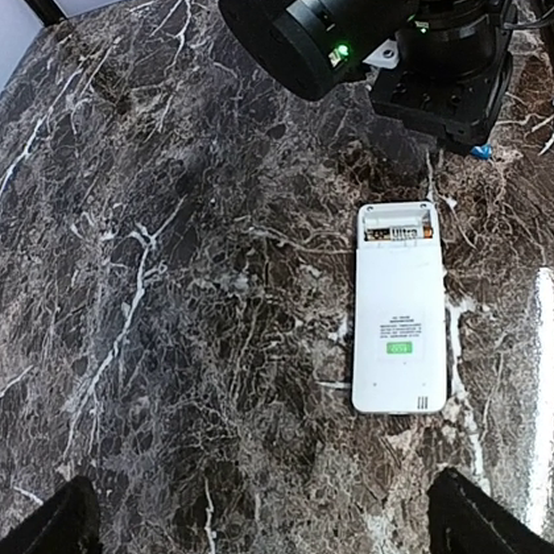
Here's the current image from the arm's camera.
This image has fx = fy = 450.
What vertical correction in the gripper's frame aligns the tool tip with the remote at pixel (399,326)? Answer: Down by 5.1 cm.
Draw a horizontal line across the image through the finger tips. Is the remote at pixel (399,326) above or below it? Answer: Above.
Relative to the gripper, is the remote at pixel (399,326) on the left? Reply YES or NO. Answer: NO.
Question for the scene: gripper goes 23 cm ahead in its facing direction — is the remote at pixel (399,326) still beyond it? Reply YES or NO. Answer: NO.
